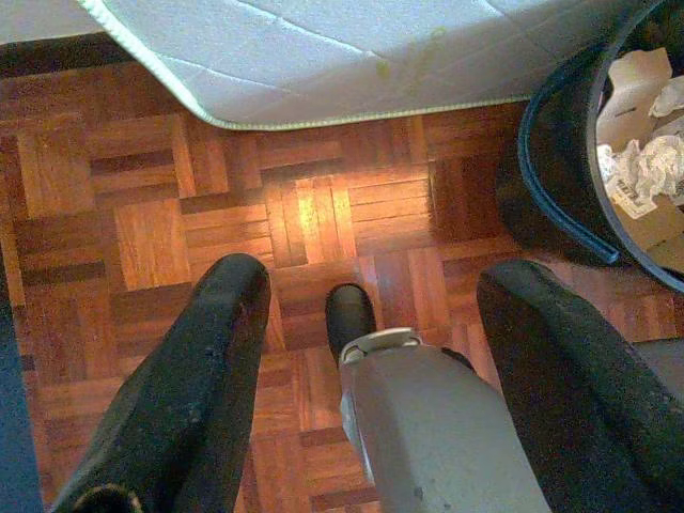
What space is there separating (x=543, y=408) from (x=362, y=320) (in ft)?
1.766

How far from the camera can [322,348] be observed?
651 millimetres

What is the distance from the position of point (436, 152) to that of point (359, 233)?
6.51 inches

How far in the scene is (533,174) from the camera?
1.451 feet

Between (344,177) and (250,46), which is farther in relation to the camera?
(344,177)

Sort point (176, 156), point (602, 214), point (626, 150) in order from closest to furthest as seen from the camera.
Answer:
point (602, 214) < point (626, 150) < point (176, 156)

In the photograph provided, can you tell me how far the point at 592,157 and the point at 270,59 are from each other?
0.295 metres

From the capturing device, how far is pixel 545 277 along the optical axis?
0.285ft

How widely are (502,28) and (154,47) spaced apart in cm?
31.0

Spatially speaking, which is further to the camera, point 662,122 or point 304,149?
point 304,149

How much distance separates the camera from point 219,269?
92 millimetres

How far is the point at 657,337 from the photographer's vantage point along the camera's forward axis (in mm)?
662

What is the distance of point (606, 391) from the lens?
62mm

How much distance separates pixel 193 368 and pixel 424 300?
24.05 inches

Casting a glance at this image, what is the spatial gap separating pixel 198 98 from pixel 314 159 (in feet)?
0.674

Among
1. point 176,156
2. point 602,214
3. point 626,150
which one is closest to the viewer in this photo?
point 602,214

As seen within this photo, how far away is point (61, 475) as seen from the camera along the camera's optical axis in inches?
25.05

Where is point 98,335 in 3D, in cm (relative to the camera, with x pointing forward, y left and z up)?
(64.4, 36.6, -11.8)

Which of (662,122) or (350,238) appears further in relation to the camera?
(350,238)

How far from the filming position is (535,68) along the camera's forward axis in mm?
518

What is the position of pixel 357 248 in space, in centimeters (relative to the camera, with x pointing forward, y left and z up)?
(65.0, -1.8, 1.1)

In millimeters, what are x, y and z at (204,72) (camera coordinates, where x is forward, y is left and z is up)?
(411, 133, 174)

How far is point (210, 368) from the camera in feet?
0.203
